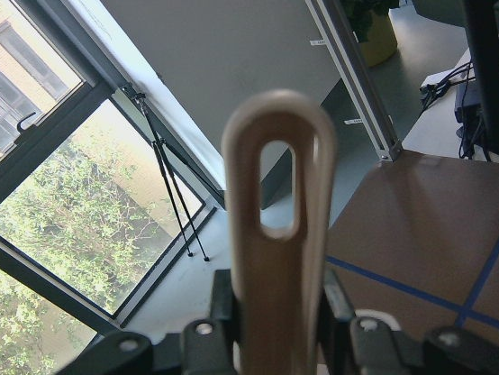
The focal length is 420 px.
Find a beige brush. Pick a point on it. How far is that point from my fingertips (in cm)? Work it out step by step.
Where the fingertips would meet: pixel (275, 288), depth ≈ 15.9 cm
Beige brush: pixel (277, 263), depth ≈ 13.2 cm
Ahead = object depth − fingertip depth = 13.2 − 15.9 = -2.7 cm
Right of the fingertips ≈ -0.1 cm
Down from the fingertips ≈ -1.4 cm
Distance = √(ahead² + right² + down²) = √((-2.7)² + (-0.1)² + (-1.4)²) = 3.0 cm
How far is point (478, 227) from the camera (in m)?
0.557
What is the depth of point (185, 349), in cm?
10.0
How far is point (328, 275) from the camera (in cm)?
14.6
